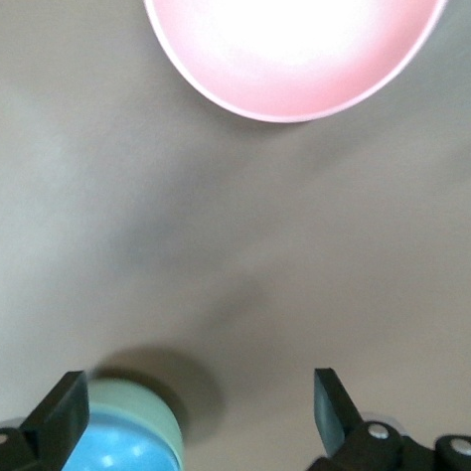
> gripper to the pink bowl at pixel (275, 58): go left or go right? Use a full sentence.
Relative to my fingers, the pink bowl is on my right.
> Looking at the wrist camera feed, what's the up/down separation between the pink bowl and the gripper's pointing line? Use a full sentence.
To bring the jaws onto the pink bowl vertically in the wrist view, the gripper should travel 15.3 cm up.
> How much more must the gripper move forward for its fingers to be level with the pink bowl? Use a full sentence.
The pink bowl lies ahead of the gripper tips, along the gripper axis, by 7.2 cm.
